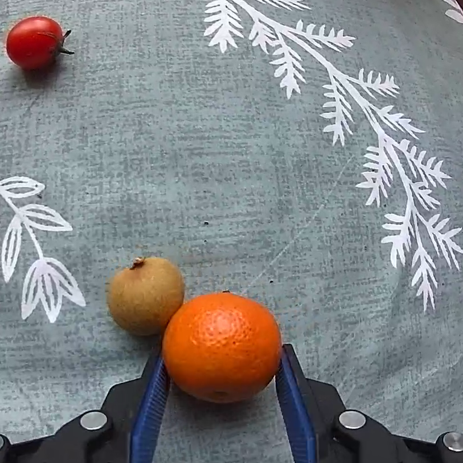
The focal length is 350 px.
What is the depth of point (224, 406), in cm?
13.7
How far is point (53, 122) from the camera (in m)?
0.13
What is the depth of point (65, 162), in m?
0.13
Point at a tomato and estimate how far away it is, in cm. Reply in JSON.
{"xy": [35, 41], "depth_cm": 11.6}
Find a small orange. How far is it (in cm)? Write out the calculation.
Pixel: (222, 342)
Opposite edges: (166, 330), (278, 365)
Span in the image = √((278 - 166)² + (365 - 330)²) = 117 px
Real span ≈ 3.6 cm
Distance = focal length × real span / span in the image = 350 × 3.6 / 117 = 10.8 cm
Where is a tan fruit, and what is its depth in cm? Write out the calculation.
Pixel: (146, 293)
Opposite edges: (120, 327), (168, 261)
Span in the image = √((168 - 120)² + (327 - 261)²) = 82 px
Real span ≈ 2.9 cm
Distance = focal length × real span / span in the image = 350 × 2.9 / 82 = 12.4 cm
